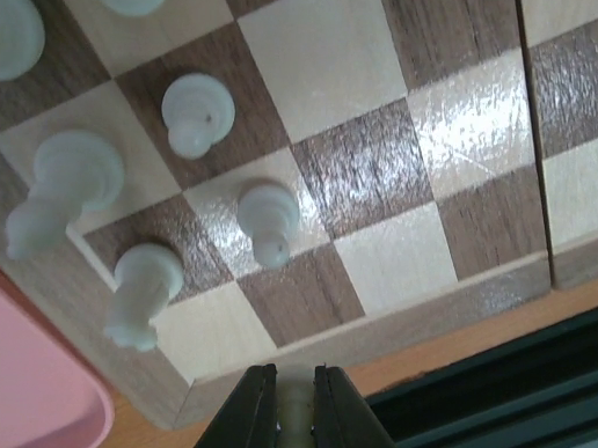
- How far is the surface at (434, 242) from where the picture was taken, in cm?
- 12.9 centimetres.
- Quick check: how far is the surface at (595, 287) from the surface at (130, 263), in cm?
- 17.3 centimetres.
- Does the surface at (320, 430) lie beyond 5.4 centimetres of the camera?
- Yes.
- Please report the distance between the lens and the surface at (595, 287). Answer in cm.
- 17.9 centimetres.
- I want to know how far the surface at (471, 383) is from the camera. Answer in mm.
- 225 millimetres.
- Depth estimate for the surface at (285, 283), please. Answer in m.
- 0.131 metres.
